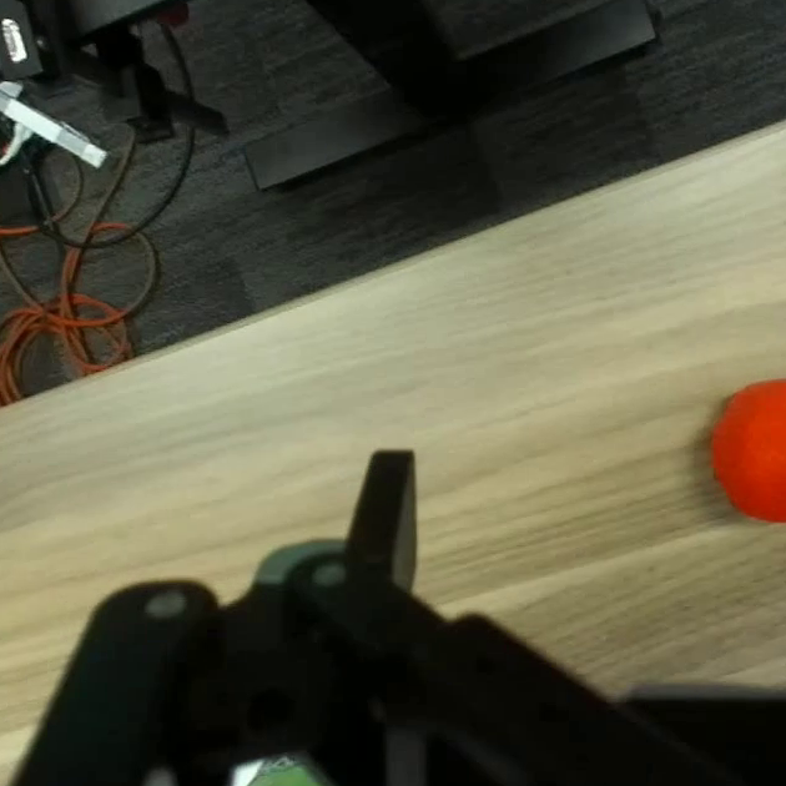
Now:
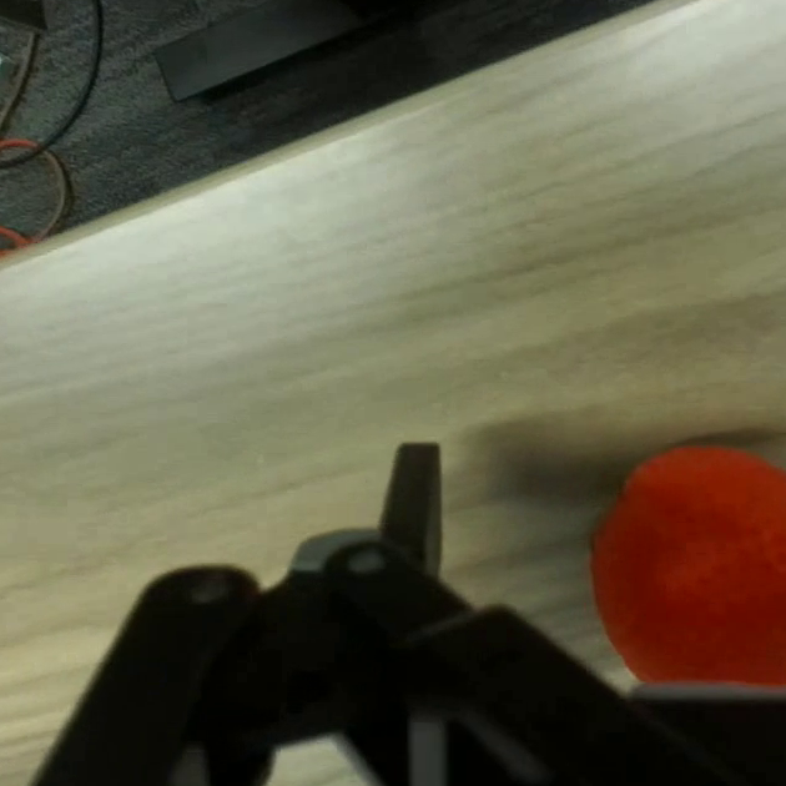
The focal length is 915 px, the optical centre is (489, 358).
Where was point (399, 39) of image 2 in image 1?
[455, 138]
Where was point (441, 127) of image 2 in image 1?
[615, 205]
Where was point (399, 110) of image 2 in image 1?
[592, 195]
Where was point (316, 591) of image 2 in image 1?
on the gripper
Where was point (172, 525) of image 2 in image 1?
[444, 440]
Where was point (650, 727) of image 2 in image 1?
on the gripper
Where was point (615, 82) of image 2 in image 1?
[715, 181]
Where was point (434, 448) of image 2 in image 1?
on the gripper
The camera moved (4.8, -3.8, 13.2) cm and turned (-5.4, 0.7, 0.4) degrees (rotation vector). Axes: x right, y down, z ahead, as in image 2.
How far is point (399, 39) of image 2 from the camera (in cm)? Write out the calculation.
In image 1: (455, 138)
Lens distortion: small
Corrected for the turn = (455, 138) rotated by (5.4, -0.7, -0.4) degrees = (441, 45)
Disparity in x = 441 - 399 = 42 px
Pixels from centre = 441 - 489 = -48 px
Depth = (focal length · move right - pixels from centre · move ahead) / disparity = (915 · 4.8 - (-48) · 13.2) / 42 = (4392 - (-633.6)) / 42 = 5025.6 / 42 = 119.7 cm
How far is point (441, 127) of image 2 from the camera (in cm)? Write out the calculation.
In image 1: (615, 205)
Lens distortion: small
Corrected for the turn = (615, 205) rotated by (5.4, -0.7, -0.4) degrees = (605, 114)
Disparity in x = 605 - 441 = 164 px
Pixels from centre = 605 - 489 = 116 px
Depth = (focal length · move right - pixels from centre · move ahead) / disparity = (915 · 4.8 - 116 · 13.2) / 164 = (4392 - 1531.2) / 164 = 2860.8 / 164 = 17.4 cm
